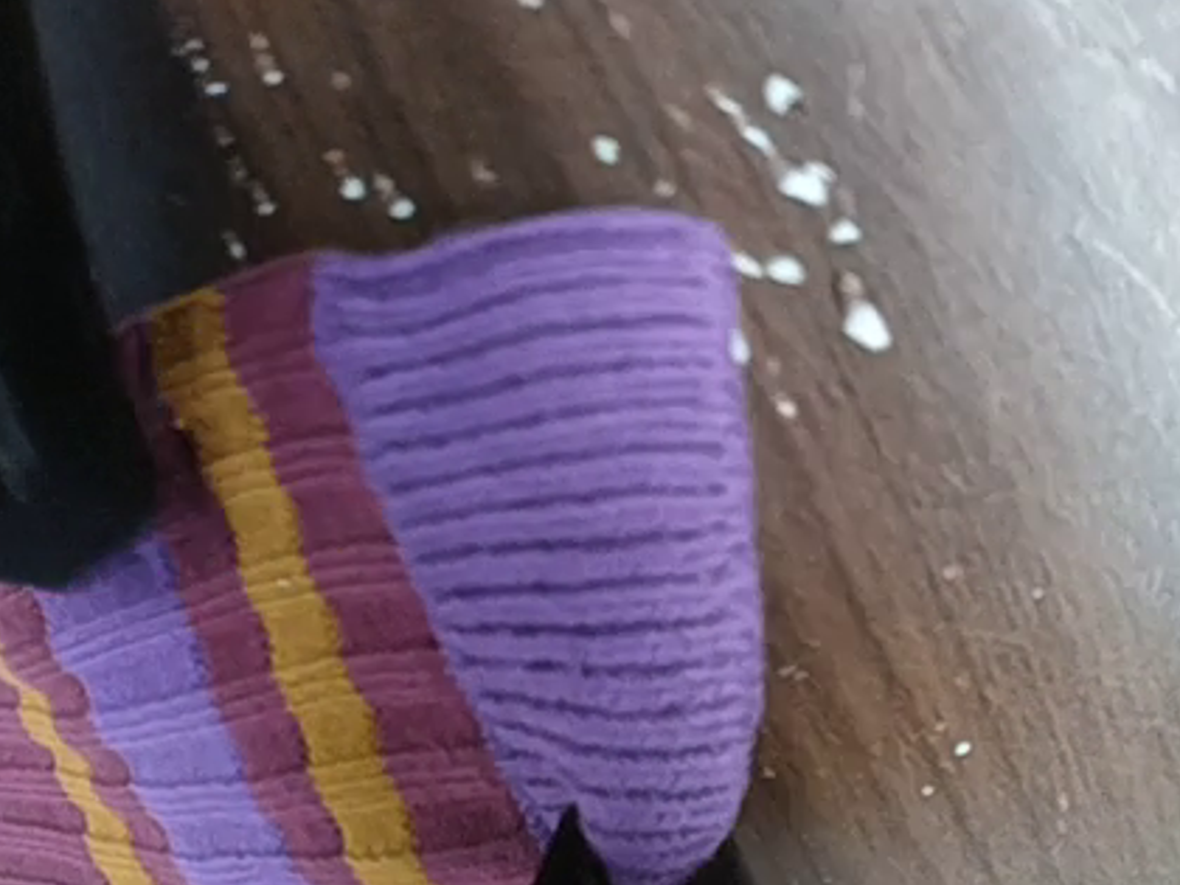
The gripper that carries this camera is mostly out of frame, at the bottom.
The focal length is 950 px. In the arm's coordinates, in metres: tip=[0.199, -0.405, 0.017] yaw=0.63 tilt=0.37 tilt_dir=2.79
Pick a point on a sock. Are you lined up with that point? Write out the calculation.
Sock: pixel (434, 608)
Where the gripper would land: (642, 848)
Error right in the image ≈ -0.023 m
Error up in the image ≈ 0.026 m
Image right, in the arm's axes = (cos(yaw), sin(yaw)) = (cos(0.63), sin(0.63)) = (0.808, 0.589)
Image up, in the arm's axes = (-sin(yaw), cos(yaw)) = (-0.589, 0.808)
Move = error right × image right + error up × image up = -0.023 × (0.808, 0.589) + 0.026 × (-0.589, 0.808) = (-0.034, 0.007) m
New position = tip + move = (0.199, -0.405) + (-0.034, 0.007) = (0.165, -0.398) m
Length of the move = √((-0.034)² + 0.007²) = 0.035 m
Lined up (within 0.02 m)? 0.035 ≥ 0.02, so no
